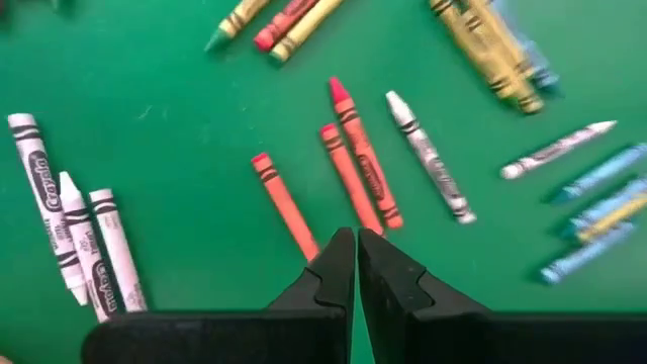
What is the depth value of the spot at pixel [479, 158]? (in centimeters) Just the number.
Answer:
20.8
What is the distance between the camera and the spot at pixel [213, 115]? (in centimeters) Just the number.
Answer:
17.1
Let me know the depth of the spot at pixel [122, 190]. (in centimeters) Just the number.
Answer:
16.1
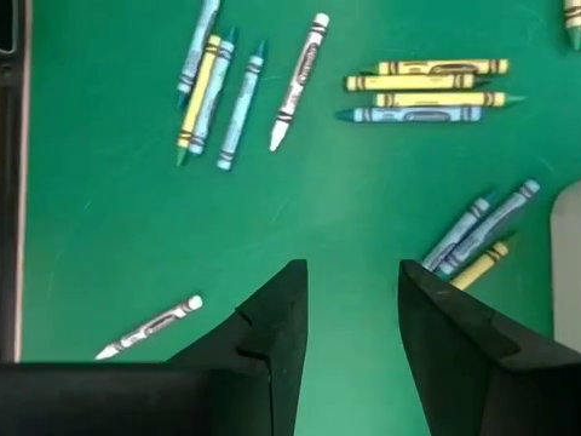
What is the depth value of the spot at pixel [545, 59]? (in centimeters) Just the number.
Answer:
22.6
What is the distance between the camera and the spot at pixel [529, 257]? (in centimeters) Just the number.
Answer:
23.2
Let me know the depth of the spot at pixel [61, 342]. (in centimeters) Just the number.
Answer:
31.1
